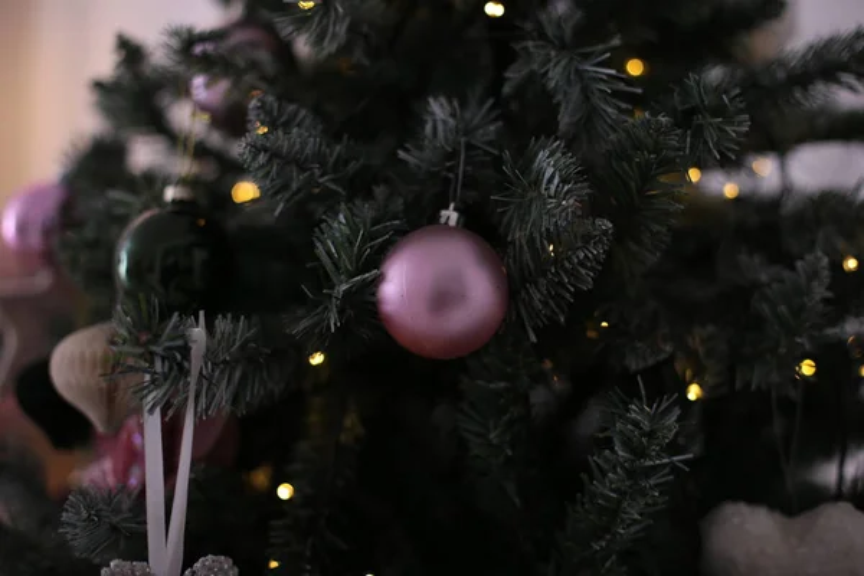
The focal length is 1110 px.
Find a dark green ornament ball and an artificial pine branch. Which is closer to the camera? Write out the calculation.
Dark green ornament ball: at (173, 258), depth: about 57.0 cm
Artificial pine branch: at (549, 232), depth: about 50.4 cm
Compare the depths: 50.4 < 57.0
Answer: artificial pine branch
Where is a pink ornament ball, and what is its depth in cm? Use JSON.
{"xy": [442, 293], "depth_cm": 50.0}
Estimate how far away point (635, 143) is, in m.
0.517
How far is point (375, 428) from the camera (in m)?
0.657
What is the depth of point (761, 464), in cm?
62.6
